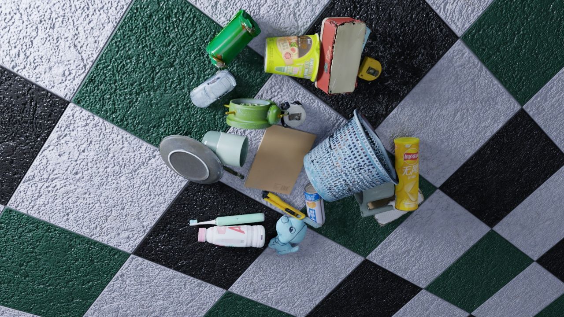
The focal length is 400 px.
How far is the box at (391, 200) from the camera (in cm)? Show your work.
Edges: (374, 215), (420, 190)
True span ≈ 17.0 cm
Apparent span = √((420 - 374)² + (215 - 190)²) = 52 px
Depth = focal length × true span / apparent span = 400 × 17.0 / 52 = 130.8 cm
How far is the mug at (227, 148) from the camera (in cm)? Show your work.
Edges: (202, 142), (247, 151)
True span ≈ 12.1 cm
Apparent span = √((247 - 202)² + (151 - 142)²) = 46 px
Depth = focal length × true span / apparent span = 400 × 12.1 / 46 = 105.2 cm
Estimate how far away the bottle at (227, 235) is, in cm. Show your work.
Edges: (198, 235), (265, 236)
True span ≈ 20.2 cm
Apparent span = √((265 - 198)² + (236 - 235)²) = 67 px
Depth = focal length × true span / apparent span = 400 × 20.2 / 67 = 120.6 cm
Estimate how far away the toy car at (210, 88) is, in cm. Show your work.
Edges: (193, 103), (232, 74)
True span ≈ 12.0 cm
Apparent span = √((232 - 193)² + (103 - 74)²) = 49 px
Depth = focal length × true span / apparent span = 400 × 12.0 / 49 = 98.0 cm
